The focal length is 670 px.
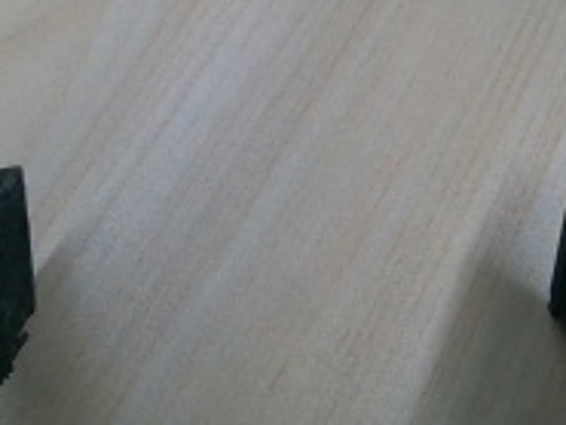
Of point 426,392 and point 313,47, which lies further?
point 313,47

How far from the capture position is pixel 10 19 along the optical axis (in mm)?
125

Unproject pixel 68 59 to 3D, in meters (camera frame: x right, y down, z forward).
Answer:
(-0.041, -0.029, 0.122)

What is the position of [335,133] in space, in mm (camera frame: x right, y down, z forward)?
(9, -14, 120)

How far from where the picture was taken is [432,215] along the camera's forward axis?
0.377 ft

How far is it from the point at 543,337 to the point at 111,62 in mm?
88

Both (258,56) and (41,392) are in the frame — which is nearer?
(41,392)

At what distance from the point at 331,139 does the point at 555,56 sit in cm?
4.8

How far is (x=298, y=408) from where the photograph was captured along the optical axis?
3.98 inches

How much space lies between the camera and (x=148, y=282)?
107 mm

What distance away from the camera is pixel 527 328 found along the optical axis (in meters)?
0.108

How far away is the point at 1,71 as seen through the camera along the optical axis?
0.120 metres

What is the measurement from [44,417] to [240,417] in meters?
0.029

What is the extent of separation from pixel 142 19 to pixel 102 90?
0.058ft

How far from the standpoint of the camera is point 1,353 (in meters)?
0.081

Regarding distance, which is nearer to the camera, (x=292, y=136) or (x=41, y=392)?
(x=41, y=392)

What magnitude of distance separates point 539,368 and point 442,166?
36mm

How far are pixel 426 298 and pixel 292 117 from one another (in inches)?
1.54

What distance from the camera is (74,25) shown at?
0.412ft

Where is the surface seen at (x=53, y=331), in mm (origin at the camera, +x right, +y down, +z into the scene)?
(-36, 19, 103)

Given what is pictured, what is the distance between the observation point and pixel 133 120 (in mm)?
118
